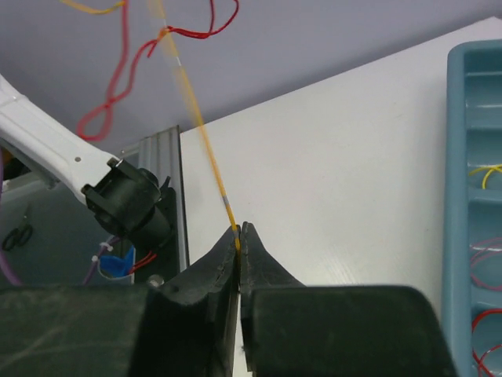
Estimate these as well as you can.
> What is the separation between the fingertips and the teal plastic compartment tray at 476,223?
34.6 centimetres
